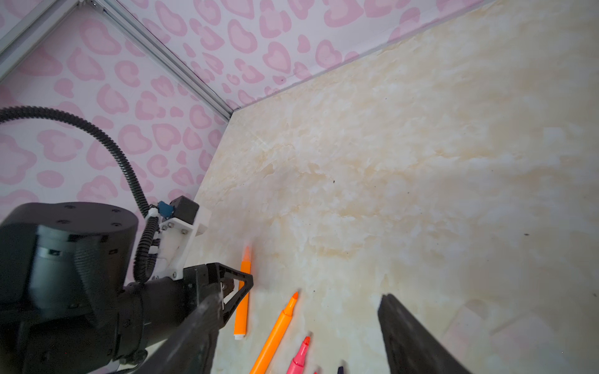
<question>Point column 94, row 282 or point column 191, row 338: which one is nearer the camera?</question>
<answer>point column 191, row 338</answer>
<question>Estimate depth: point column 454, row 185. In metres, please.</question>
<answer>0.220 m</answer>
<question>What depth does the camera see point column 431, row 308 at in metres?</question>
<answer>0.189 m</answer>
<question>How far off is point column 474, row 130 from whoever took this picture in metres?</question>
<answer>0.232 m</answer>
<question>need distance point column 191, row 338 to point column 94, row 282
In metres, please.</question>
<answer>0.122 m</answer>
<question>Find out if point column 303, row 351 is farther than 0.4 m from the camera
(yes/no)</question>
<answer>no</answer>
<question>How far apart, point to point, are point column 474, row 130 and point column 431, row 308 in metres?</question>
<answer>0.183 m</answer>
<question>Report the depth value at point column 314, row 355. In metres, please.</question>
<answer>0.230 m</answer>
